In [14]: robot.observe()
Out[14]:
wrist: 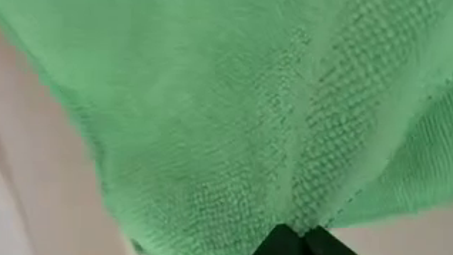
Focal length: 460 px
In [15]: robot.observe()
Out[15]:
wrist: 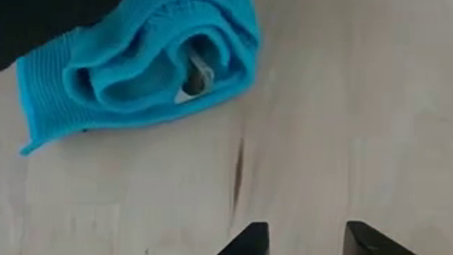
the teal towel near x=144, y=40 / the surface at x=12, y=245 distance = 11.5 cm
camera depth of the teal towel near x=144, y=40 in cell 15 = 16.5 cm
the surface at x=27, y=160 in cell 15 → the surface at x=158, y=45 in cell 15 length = 9.4 cm
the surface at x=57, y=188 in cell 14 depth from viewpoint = 20.6 cm
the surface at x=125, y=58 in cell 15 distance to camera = 16.9 cm
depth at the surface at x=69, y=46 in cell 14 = 16.1 cm
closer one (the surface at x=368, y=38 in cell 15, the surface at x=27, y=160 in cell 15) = the surface at x=368, y=38 in cell 15
